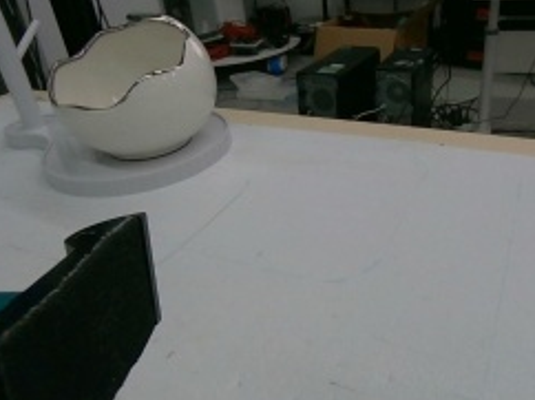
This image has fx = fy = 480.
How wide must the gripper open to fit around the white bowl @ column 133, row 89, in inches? 4.8 inches
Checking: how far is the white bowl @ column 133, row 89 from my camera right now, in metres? 0.356 metres
